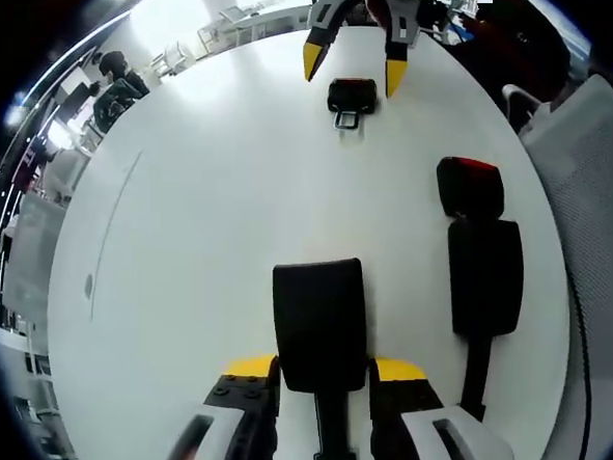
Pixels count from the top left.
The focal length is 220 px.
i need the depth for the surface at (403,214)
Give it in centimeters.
15.2 centimeters
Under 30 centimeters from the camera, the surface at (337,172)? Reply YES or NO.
YES
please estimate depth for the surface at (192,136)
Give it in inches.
9.9 inches
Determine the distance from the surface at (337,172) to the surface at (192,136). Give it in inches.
8.4 inches
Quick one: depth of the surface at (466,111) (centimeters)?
18.6 centimeters
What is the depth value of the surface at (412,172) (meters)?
0.164 meters
